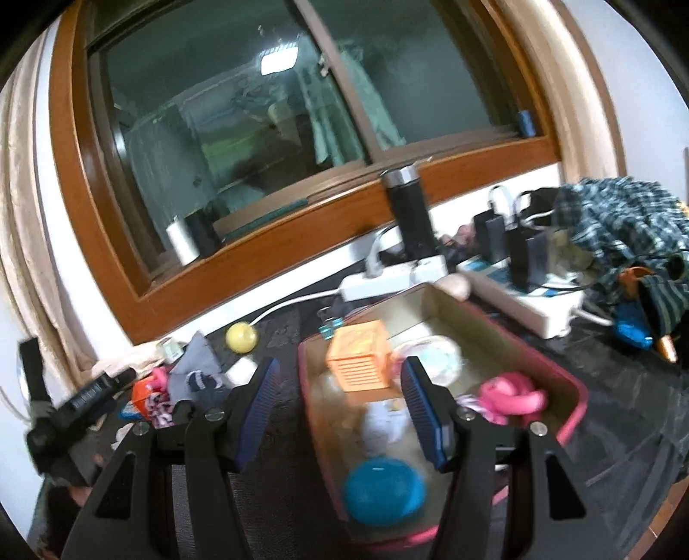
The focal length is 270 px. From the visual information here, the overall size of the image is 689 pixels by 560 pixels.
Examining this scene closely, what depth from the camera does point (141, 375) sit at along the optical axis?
499 mm

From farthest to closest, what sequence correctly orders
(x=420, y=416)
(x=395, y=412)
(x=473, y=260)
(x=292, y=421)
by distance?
(x=473, y=260) > (x=292, y=421) > (x=395, y=412) > (x=420, y=416)

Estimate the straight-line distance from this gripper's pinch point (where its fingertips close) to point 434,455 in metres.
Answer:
0.071

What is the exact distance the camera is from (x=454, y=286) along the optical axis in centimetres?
33.8

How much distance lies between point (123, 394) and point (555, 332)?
83.6 cm

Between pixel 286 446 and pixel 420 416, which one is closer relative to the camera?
pixel 420 416

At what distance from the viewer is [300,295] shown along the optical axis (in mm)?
590

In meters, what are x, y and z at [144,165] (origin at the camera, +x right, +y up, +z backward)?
(-0.650, 0.431, -0.627)

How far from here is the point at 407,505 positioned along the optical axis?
11.9 cm

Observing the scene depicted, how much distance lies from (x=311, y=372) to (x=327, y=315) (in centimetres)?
18.6

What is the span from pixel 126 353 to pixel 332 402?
59.4 cm

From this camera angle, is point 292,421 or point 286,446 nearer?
point 286,446

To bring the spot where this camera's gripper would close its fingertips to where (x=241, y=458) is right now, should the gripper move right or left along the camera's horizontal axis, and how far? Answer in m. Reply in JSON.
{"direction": "left", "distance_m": 0.029}

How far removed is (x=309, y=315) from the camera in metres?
0.481

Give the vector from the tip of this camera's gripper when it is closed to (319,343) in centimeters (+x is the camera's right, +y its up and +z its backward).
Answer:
(-2.4, -2.3, -18.4)

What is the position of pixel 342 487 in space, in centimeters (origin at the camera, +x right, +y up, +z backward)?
(0.3, -13.4, -14.9)

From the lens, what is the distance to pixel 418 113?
70.8 centimetres

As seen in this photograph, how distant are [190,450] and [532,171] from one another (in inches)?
42.62

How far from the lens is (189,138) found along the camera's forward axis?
66.0cm

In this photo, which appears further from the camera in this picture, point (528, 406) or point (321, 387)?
point (321, 387)

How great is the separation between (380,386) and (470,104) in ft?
3.455

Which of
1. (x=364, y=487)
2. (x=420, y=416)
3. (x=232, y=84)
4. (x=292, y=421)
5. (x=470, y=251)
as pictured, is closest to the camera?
(x=420, y=416)

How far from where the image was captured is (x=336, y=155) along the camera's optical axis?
2.553ft

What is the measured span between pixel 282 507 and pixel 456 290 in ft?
1.072

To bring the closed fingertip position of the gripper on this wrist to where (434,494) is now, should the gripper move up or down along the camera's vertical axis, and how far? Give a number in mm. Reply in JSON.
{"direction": "down", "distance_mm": 114}

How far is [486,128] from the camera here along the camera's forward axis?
27.69 inches

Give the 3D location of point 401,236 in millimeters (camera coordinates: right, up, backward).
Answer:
(112, 104, -460)
